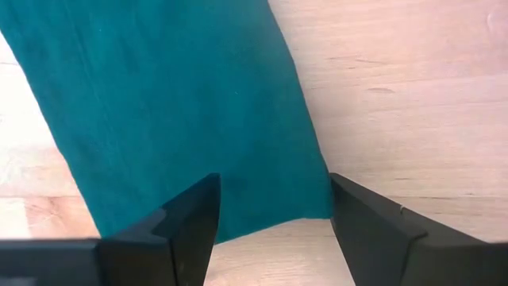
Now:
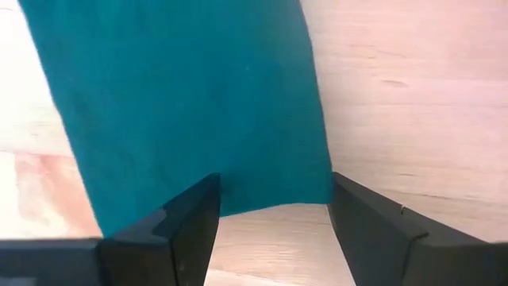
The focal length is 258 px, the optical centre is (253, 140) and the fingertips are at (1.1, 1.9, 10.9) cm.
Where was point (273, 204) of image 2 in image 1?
[275, 224]
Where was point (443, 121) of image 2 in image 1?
[432, 121]
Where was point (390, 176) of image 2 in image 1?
[388, 181]
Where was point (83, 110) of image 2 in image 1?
[86, 151]
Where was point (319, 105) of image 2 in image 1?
[308, 115]
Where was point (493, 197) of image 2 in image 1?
[493, 193]
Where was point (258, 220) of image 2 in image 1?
[263, 239]
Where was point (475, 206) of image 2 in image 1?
[475, 204]
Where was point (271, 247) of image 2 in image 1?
[278, 264]
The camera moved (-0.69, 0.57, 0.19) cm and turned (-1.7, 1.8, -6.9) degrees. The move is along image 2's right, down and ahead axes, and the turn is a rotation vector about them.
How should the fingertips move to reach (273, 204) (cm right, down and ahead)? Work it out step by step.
Match in image 1: (275, 224)
Lens distortion: small
Corrected for the turn = (275, 224) rotated by (1.7, -1.8, 6.9) degrees = (257, 217)
Shift in x = 257 - 273 = -16 px
Pixels from centre = 257 - 253 = 4 px
Depth = (focal length · move right - pixels from centre · move ahead) / shift = (258 · (-0.69) - 4 · 0.19) / (-16) = (-178.02 - 0.76) / (-16) = -178.78 / (-16) = 11.2 cm
Right of the camera = (x - centre x) · depth / focal length = (273 - 253) · 11.2 / 258 = 0.9 cm
Down from the camera = (y - centre y) · depth / focal length = (204 - 140) · 11.2 / 258 = 2.8 cm
Offset = (right, down, depth) - fingertips = (0.9, 2.8, 11.2) - (1.1, 1.9, 10.9) = (-0.2, 0.9, 0.3) cm
Would closing now pinch that exact spot? yes
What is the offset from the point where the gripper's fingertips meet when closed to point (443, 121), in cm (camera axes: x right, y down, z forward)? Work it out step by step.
Match in image 1: (432, 121)
Lens distortion: small
Corrected for the turn = (432, 121) rotated by (1.7, -1.8, 6.9) degrees = (422, 135)
Shift in x = 422 - 443 = -21 px
Pixels from centre = 422 - 253 = 169 px
Depth = (focal length · move right - pixels from centre · move ahead) / shift = (258 · (-0.69) - 169 · 0.19) / (-21) = (-178.02 - 32.11) / (-21) = -210.13 / (-21) = 10.0 cm
Right of the camera = (x - centre x) · depth / focal length = (443 - 253) · 10.0 / 258 = 7.4 cm
Down from the camera = (y - centre y) · depth / focal length = (121 - 140) · 10.0 / 258 = -0.7 cm
Offset = (right, down, depth) - fingertips = (7.4, -0.7, 10.0) - (1.1, 1.9, 10.9) = (6.3, -2.6, -0.9) cm
Would closing now pinch that exact spot? no
